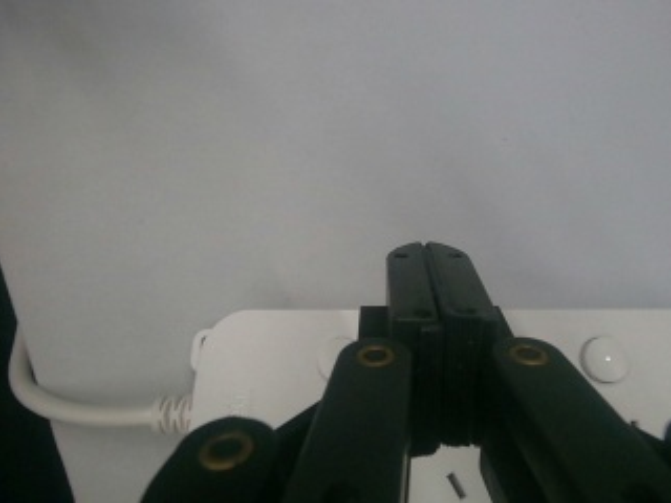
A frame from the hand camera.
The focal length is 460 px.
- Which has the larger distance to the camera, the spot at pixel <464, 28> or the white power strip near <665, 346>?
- The spot at pixel <464, 28>.
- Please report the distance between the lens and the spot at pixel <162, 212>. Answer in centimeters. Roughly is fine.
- 20 cm.
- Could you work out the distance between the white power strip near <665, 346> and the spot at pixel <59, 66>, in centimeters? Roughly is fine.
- 29 cm.
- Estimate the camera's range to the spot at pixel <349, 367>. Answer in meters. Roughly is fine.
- 0.07 m.
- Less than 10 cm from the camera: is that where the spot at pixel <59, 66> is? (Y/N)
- N.
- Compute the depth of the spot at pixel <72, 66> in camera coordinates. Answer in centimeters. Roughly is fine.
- 23 cm.
